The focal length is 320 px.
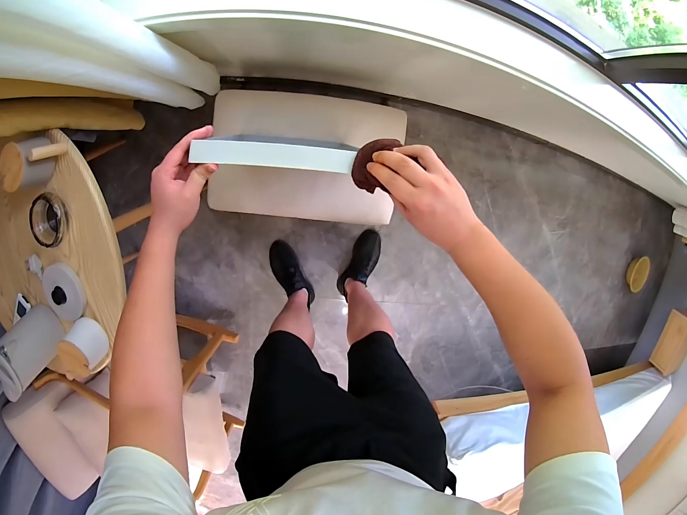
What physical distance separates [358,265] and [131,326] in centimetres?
89.7

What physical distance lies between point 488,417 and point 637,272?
1.46 m

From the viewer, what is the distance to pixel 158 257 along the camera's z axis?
1.185 ft

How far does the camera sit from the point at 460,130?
44.81 inches

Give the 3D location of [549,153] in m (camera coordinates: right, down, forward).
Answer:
(0.941, -0.473, 1.163)

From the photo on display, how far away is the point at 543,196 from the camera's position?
1231 mm

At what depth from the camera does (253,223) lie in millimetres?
1157

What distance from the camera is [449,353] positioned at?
1476 millimetres

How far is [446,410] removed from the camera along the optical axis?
1.18 meters

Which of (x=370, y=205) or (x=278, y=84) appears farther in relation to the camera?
(x=278, y=84)

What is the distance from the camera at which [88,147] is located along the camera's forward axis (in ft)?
2.99

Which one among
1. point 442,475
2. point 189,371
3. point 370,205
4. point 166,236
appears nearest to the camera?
point 166,236

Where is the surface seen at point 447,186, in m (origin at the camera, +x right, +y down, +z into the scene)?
(0.123, -0.083, 0.351)

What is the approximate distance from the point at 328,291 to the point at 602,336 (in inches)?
77.37

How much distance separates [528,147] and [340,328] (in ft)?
3.72

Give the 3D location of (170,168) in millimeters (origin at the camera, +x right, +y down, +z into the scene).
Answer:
(-223, -113, 352)

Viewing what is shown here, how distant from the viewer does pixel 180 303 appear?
1295mm

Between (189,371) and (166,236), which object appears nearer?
(166,236)

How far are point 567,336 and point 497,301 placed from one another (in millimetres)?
97

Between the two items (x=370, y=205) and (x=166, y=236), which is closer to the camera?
(x=166, y=236)

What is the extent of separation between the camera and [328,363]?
4.610ft

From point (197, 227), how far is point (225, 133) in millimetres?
601

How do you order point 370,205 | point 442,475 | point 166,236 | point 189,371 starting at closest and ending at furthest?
point 166,236 → point 442,475 → point 370,205 → point 189,371
